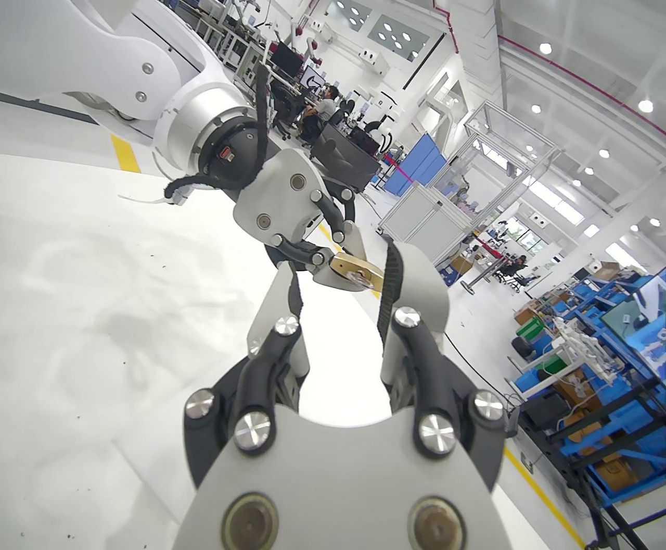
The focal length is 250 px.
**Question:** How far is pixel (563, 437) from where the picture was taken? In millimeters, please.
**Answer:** 1725 mm

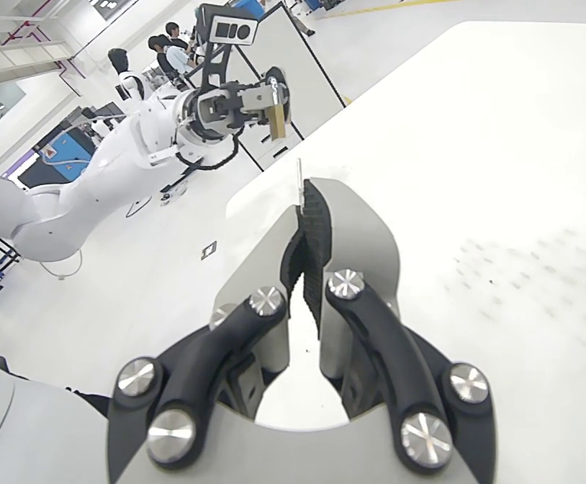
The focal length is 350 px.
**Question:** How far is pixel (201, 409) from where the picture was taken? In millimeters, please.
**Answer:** 65 mm

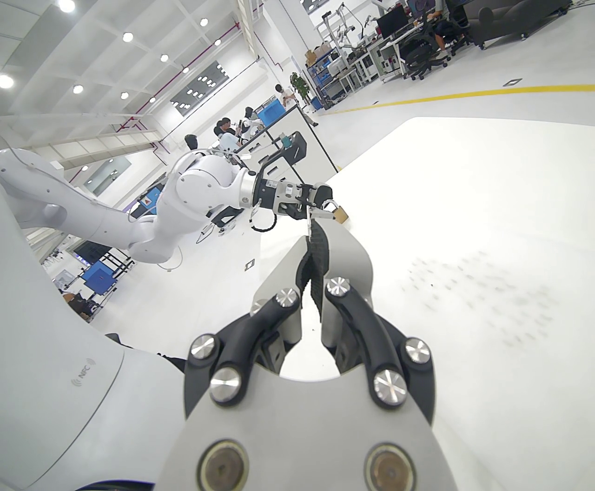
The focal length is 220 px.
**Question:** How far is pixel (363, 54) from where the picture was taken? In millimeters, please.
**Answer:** 5017 mm

